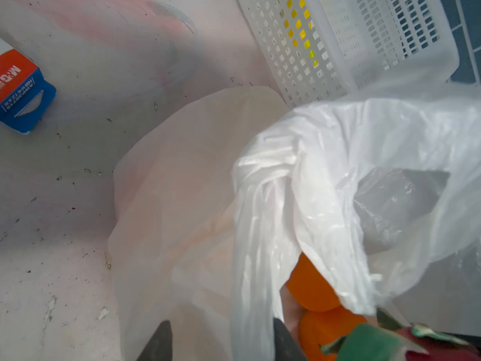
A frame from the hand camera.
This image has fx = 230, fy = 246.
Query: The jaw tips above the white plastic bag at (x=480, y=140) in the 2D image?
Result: no
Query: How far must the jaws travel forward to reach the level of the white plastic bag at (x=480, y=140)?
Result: 3.3 cm
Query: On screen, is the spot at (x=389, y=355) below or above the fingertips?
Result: below
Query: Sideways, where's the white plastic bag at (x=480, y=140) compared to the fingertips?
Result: right 10.8 cm
